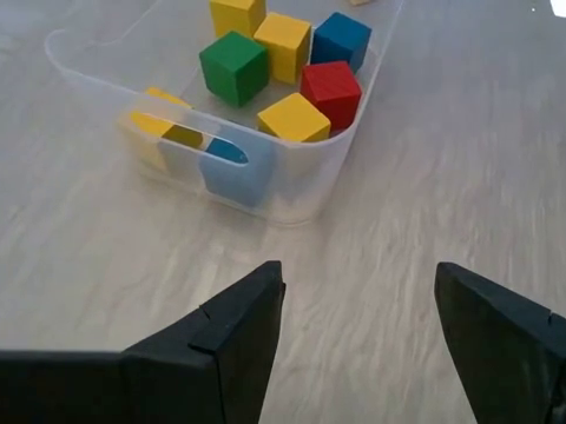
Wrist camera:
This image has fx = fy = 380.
the green cube at pixel <235, 58> breadth ... 1.7 in
farther target (the yellow block at pixel <293, 121>, the yellow cube at pixel <282, 34>) ... the yellow cube
